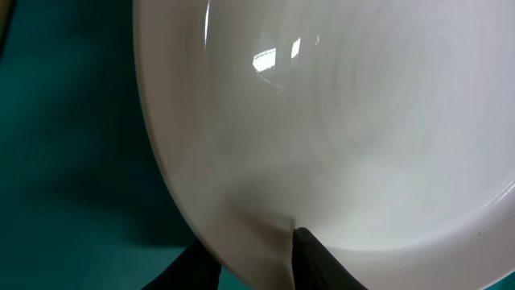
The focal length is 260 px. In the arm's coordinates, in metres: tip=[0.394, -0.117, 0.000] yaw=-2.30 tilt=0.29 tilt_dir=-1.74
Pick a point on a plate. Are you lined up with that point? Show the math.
Plate: pixel (362, 121)
Where the gripper would land: (255, 238)
Gap right in the image ≈ 0.035 m
Gap up in the image ≈ 0.043 m
Image right, in the arm's axes = (cos(yaw), sin(yaw)) = (cos(-2.30), sin(-2.30)) = (-0.666, -0.746)
Image up, in the arm's axes = (-sin(yaw), cos(yaw)) = (0.746, -0.666)
Move = gap right · image right + gap up · image up = 0.035 · (-0.666, -0.746) + 0.043 · (0.746, -0.666) = (0.009, -0.055) m
Goal = tip + move = (0.394, -0.117) + (0.009, -0.055) = (0.403, -0.172) m
Distance to move = √(0.009² + (-0.055)²) = 0.056 m
Lined up (within 0.02 m)? 0.056 ≥ 0.02, so no
